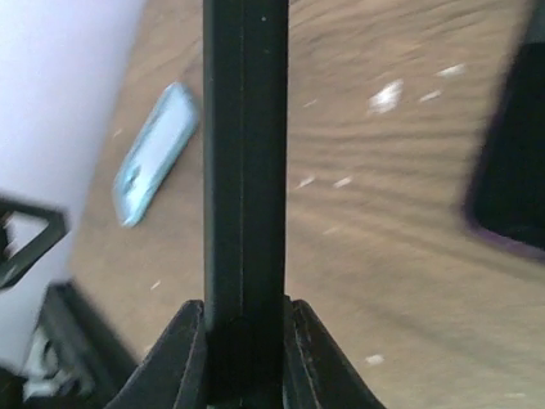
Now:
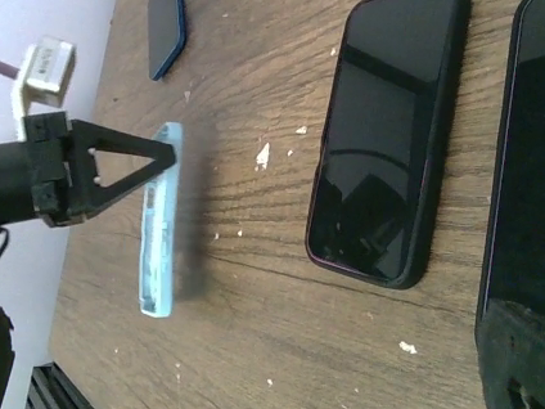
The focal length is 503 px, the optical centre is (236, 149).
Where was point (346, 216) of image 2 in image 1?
[533, 185]
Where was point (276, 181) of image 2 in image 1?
[406, 129]
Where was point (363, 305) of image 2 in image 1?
[536, 296]
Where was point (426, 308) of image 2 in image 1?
out of view
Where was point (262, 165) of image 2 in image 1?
[384, 106]
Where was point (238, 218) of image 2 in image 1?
[341, 163]
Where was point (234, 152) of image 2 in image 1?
[340, 87]
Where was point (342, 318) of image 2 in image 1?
[499, 306]
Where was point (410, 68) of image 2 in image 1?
out of view
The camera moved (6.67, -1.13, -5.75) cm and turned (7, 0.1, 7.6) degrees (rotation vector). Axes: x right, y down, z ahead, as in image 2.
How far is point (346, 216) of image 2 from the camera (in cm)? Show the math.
Same point in image 1: (533, 185)
Lens distortion: small
Without the rotation = (533, 185) rotated by (-7, -0.1, -7.6) degrees = (541, 207)
Disparity in x = 541 - 346 = 195 px
Pixels from centre = 541 - 236 = 305 px
Depth = (focal length * move right - pixels from centre * move ahead) / disparity = (503 * 6.67 - 305 * (-5.75)) / 195 = (3355.01 - (-1753.75)) / 195 = 5108.76 / 195 = 26.2 cm
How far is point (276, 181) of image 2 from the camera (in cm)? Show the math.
Same point in image 1: (406, 129)
Lens distortion: small
Without the rotation = (406, 129) rotated by (-7, -0.1, -7.6) degrees = (405, 168)
Disparity in x = 405 - 276 = 129 px
Pixels from centre = 405 - 236 = 169 px
Depth = (focal length * move right - pixels from centre * move ahead) / disparity = (503 * 6.67 - 169 * (-5.75)) / 129 = (3355.01 - (-971.75)) / 129 = 4326.76 / 129 = 33.5 cm
